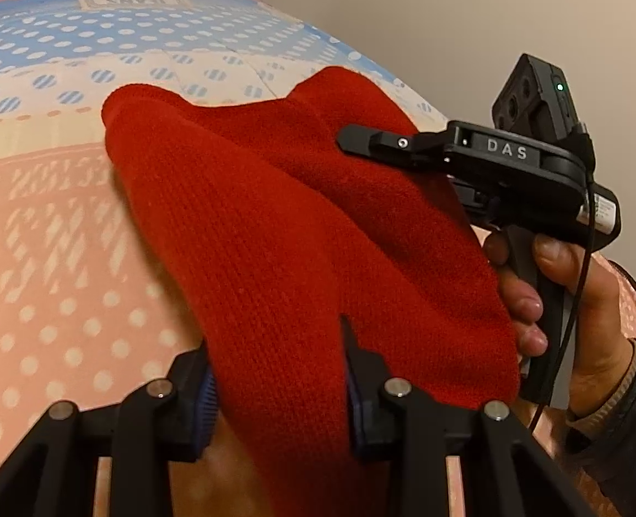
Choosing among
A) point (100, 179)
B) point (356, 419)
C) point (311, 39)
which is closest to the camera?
point (356, 419)

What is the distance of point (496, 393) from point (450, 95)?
1353 millimetres

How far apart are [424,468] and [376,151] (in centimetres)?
16.5

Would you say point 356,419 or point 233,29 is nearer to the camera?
point 356,419

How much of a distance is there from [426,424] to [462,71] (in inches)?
55.72

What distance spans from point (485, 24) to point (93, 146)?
1355 mm

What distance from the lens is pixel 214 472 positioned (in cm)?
12.6

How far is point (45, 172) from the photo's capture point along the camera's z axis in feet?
0.612

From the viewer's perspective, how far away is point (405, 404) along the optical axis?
74 mm

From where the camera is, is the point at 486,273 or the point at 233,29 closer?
the point at 486,273

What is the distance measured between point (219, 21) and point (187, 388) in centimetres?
75.4

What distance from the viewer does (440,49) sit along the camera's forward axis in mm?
1138

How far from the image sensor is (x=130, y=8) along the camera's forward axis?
0.518 meters

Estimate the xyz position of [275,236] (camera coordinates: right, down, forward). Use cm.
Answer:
(-1.4, -0.8, 11.5)

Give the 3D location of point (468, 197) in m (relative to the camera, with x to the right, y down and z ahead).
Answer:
(0.108, -0.041, 0.221)

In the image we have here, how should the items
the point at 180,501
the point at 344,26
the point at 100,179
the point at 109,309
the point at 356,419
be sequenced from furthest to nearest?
the point at 344,26, the point at 100,179, the point at 109,309, the point at 180,501, the point at 356,419

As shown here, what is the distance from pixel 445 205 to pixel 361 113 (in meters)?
0.080

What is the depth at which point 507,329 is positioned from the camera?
0.530 feet

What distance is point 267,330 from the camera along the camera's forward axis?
0.314 feet

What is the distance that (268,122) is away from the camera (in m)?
0.198

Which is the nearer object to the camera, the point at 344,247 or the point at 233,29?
the point at 344,247

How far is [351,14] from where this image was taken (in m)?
1.386

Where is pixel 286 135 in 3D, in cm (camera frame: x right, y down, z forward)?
(-1.8, -7.4, 19.5)
